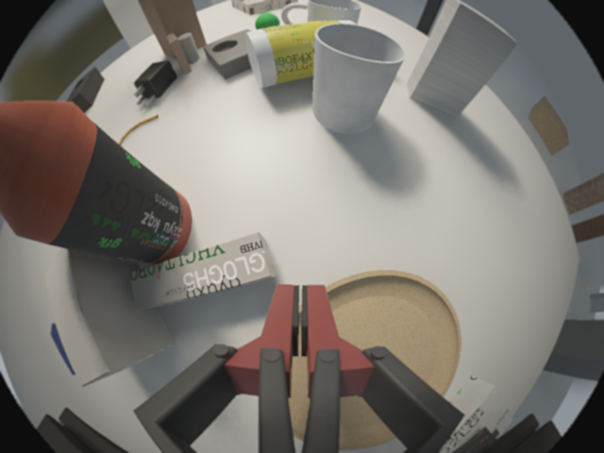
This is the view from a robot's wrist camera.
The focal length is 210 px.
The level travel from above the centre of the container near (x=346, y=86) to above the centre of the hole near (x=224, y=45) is 7.3 in.
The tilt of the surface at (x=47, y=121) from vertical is 30 degrees.
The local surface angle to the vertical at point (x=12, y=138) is 31 degrees.
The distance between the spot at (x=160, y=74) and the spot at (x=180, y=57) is 1.4 in.
